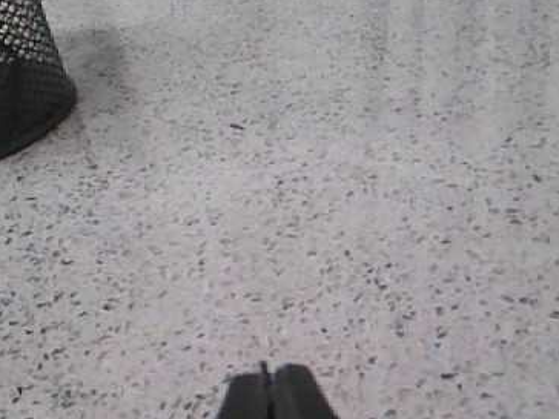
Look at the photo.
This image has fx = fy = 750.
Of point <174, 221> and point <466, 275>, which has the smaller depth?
point <466, 275>
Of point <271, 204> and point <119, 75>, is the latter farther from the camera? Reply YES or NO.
YES
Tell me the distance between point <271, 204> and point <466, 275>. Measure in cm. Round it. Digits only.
6
